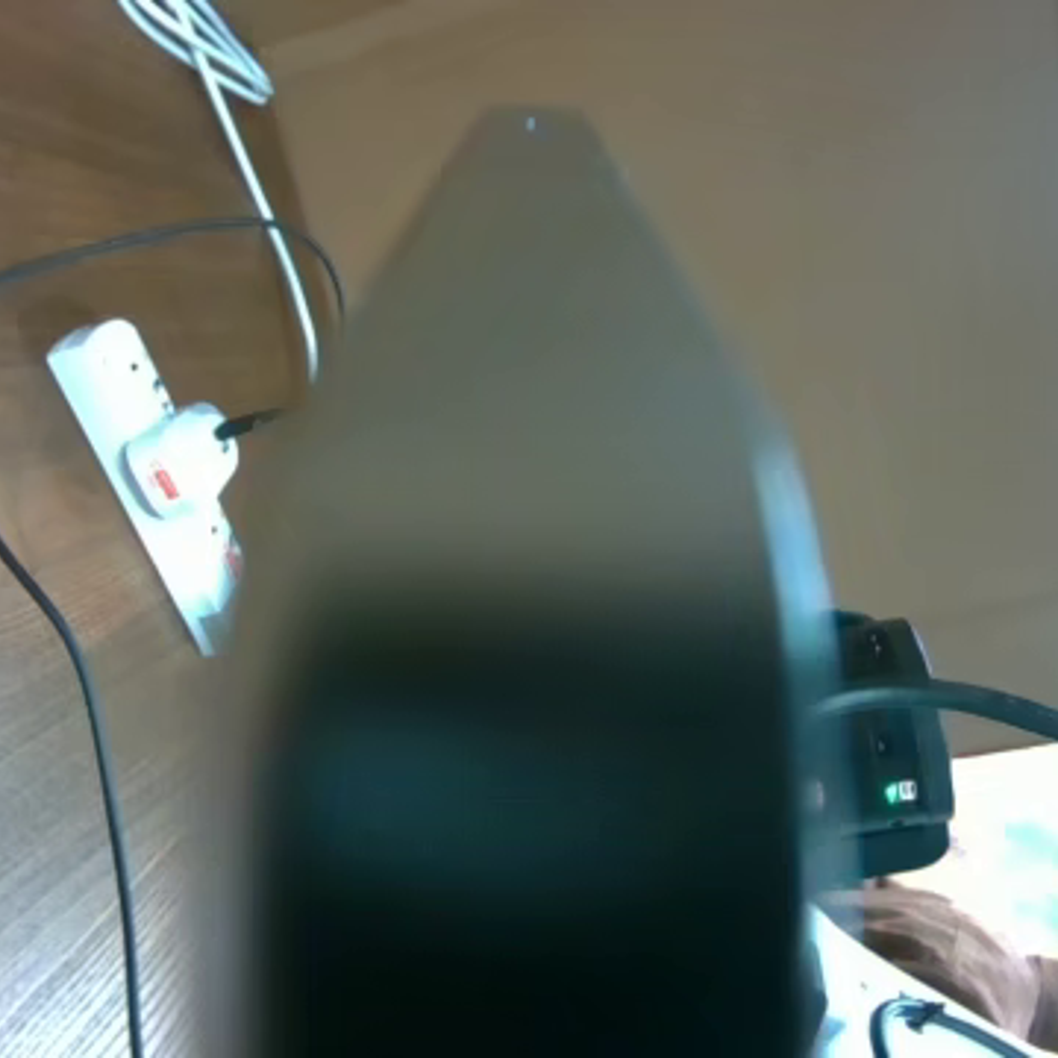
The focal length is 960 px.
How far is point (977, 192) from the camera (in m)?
0.748
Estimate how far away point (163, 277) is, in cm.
60.5
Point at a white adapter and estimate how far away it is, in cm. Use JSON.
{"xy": [166, 459], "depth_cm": 49.7}
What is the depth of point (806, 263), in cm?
77.7
